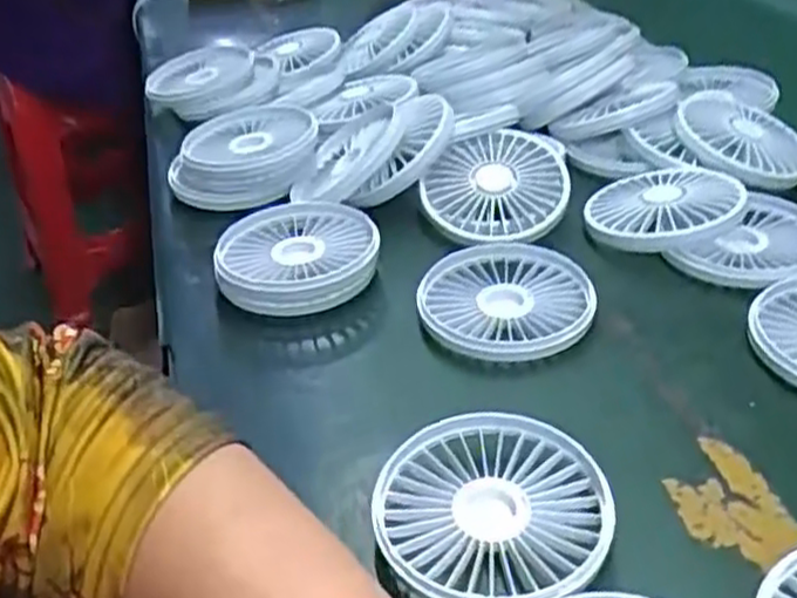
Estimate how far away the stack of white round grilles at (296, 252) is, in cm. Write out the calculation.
Edges: (213, 257), (378, 257)
Actual size ≈ 9.5 cm
Size in the image = 378 - 213 = 165 px
Focal length ≈ 830 px
Depth = focal length · actual size / size in the image = 830 · 9.5 / 165 = 47.8 cm
